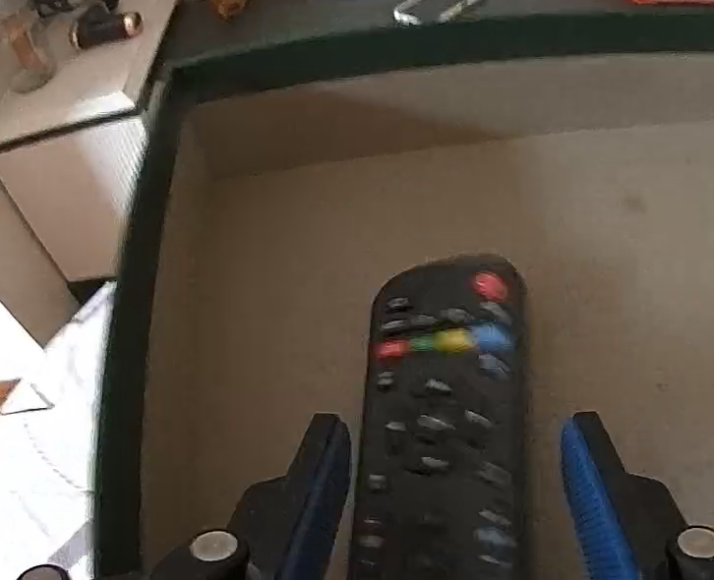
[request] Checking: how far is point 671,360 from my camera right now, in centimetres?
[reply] Somewhere near 16.1 cm.
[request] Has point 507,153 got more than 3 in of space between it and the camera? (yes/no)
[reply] Yes.
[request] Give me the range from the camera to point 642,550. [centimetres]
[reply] Point 642,550 sits about 6.9 cm away.
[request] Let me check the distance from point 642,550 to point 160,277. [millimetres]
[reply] roughly 130 mm
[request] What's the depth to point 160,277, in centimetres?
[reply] Maybe 15.6 cm.
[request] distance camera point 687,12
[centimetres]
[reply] Somewhere near 18.1 cm.
